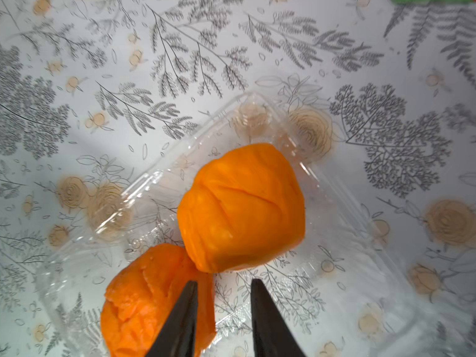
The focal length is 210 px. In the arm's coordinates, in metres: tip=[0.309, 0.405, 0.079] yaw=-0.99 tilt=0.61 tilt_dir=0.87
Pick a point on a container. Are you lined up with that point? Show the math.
Container: at (344, 298)
Where the gripper would land if lowered straight down: (238, 254)
Error right in the picture ~ 0.074 m
Error up in the picture ~ -0.024 m
Picture right, in the arm's axes = (cos(yaw), sin(yaw)) = (cos(-0.99), sin(-0.99)) = (0.549, -0.836)
Picture up, in the arm's axes = (-sin(yaw), cos(yaw)) = (0.836, 0.549)
Move = error right * picture right + error up * picture up = 0.074 * (0.549, -0.836) + (-0.024) * (0.836, 0.549) = (0.021, -0.075) m
Goal = tip + move = (0.309, 0.405) + (0.021, -0.075) = (0.330, 0.330) m
Distance to move = sqrt(0.021**2 + (-0.075)**2) = 0.078 m
Lined up (within 0.02 m)? 0.078 >= 0.02, so no
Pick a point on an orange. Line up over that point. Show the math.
Orange: at (143, 293)
Where the gripper would land if lowered straight down: (238, 254)
Error right in the picture ~ -0.045 m
Error up in the picture ~ -0.008 m
Picture right, in the arm's axes = (cos(yaw), sin(yaw)) = (cos(-0.99), sin(-0.99)) = (0.549, -0.836)
Picture up, in the arm's axes = (-sin(yaw), cos(yaw)) = (0.836, 0.549)
Move = error right * picture right + error up * picture up = -0.045 * (0.549, -0.836) + (-0.008) * (0.836, 0.549) = (-0.031, 0.033) m
Goal = tip + move = (0.309, 0.405) + (-0.031, 0.033) = (0.278, 0.438) m
Distance to move = sqrt((-0.031)**2 + 0.033**2) = 0.045 m
Lined up already (within 0.02 m)? 0.045 >= 0.02, so no
